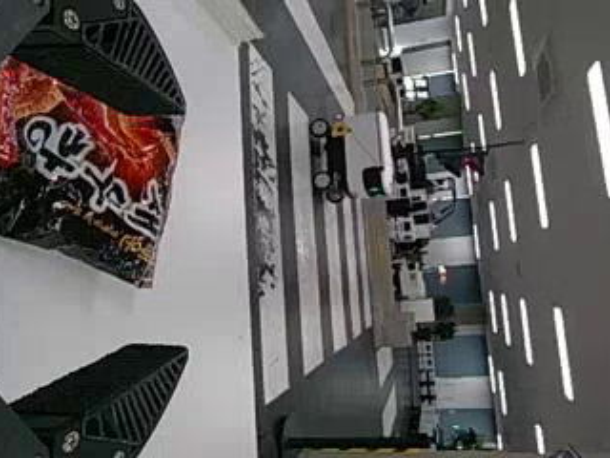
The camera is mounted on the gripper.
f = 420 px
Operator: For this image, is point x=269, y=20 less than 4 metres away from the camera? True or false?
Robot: true
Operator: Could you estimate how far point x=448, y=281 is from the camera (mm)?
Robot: 12618 millimetres
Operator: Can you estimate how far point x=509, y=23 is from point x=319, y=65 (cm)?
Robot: 409.1 centimetres
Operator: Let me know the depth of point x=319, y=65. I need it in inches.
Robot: 181.6 inches
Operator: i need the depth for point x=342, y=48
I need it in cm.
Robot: 612.1 centimetres
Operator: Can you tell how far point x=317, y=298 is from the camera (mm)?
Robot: 3576 millimetres
